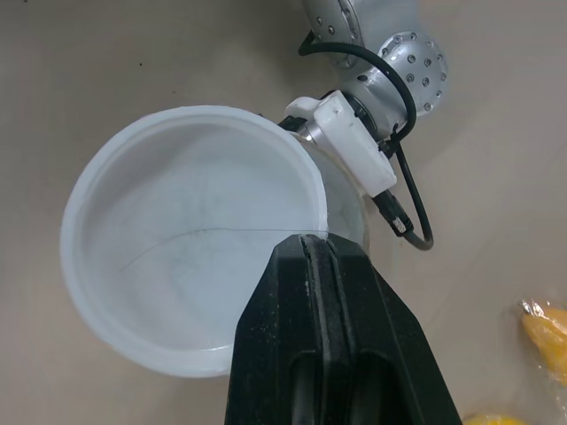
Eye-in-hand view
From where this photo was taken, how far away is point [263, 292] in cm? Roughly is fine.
7 cm
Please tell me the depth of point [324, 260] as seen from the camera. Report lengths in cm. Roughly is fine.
7 cm
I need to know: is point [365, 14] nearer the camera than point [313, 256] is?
no
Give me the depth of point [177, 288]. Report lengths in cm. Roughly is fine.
11 cm
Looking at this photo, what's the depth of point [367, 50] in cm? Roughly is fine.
19 cm
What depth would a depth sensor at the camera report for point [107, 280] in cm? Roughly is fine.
10 cm
